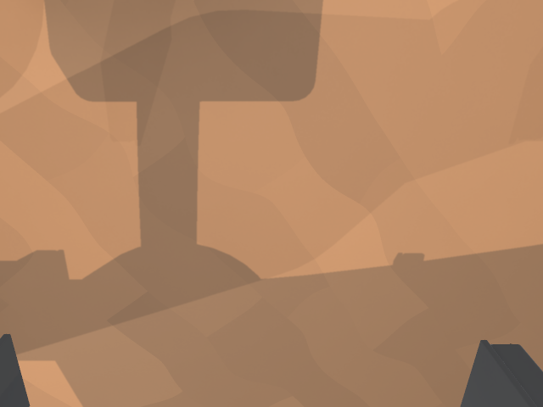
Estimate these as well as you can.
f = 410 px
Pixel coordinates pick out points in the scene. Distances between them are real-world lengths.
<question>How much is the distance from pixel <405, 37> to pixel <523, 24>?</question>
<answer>3.2 cm</answer>
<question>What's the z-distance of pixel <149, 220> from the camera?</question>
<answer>13.0 cm</answer>
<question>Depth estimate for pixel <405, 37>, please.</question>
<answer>11.3 cm</answer>
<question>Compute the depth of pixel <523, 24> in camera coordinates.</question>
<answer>11.4 cm</answer>
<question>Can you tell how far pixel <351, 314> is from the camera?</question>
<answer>15.0 cm</answer>
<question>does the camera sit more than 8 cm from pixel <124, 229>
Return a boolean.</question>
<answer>true</answer>
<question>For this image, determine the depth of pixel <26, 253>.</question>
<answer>13.3 cm</answer>
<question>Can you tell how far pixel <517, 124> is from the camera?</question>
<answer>12.5 cm</answer>
